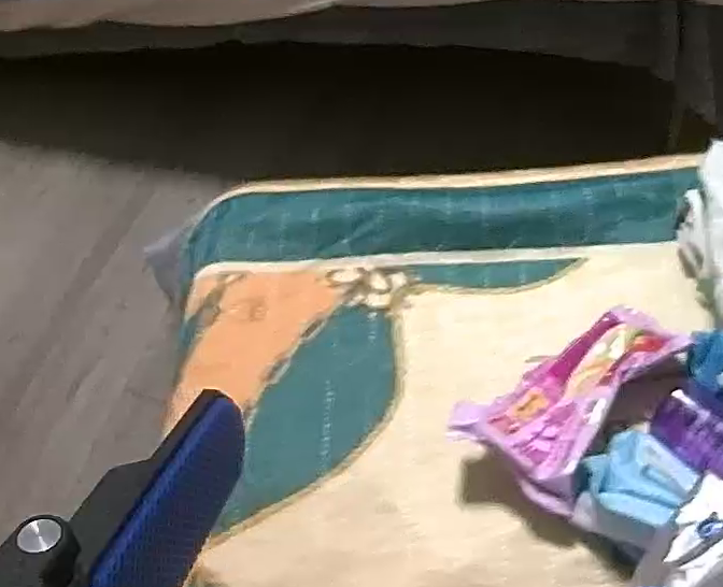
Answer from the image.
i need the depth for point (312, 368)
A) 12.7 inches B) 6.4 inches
A
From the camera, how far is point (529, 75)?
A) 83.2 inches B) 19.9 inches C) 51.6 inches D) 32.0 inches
D
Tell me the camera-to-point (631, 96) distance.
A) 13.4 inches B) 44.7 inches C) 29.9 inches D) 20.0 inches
C
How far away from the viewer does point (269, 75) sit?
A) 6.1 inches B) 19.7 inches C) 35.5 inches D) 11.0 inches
C
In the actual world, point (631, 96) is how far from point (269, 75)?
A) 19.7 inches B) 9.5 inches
A
